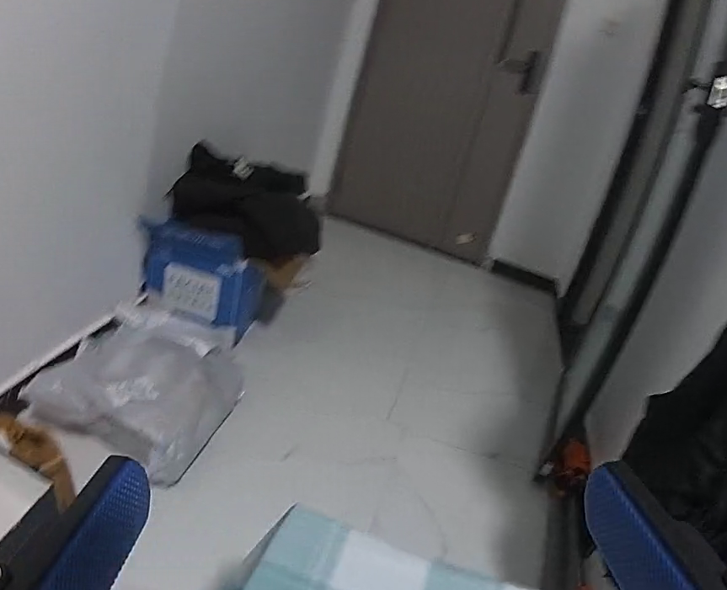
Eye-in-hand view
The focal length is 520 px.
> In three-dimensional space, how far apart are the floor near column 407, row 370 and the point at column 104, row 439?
89 cm
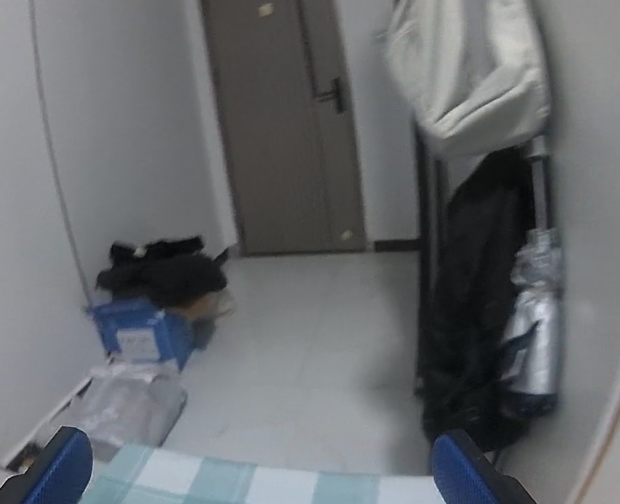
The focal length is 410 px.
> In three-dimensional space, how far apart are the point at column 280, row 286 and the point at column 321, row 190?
73 cm
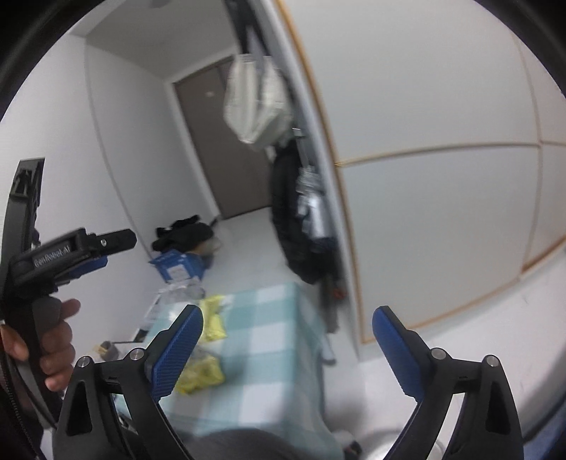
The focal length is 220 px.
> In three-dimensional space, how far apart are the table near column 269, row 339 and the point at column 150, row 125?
229 cm
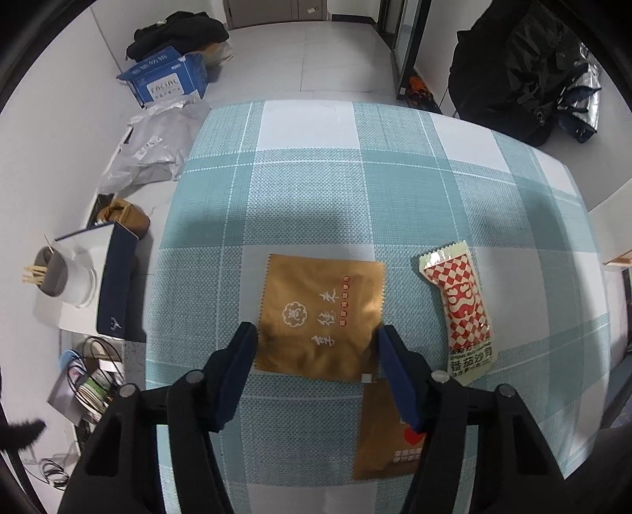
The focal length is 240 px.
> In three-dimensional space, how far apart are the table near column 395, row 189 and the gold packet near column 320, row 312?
9 cm
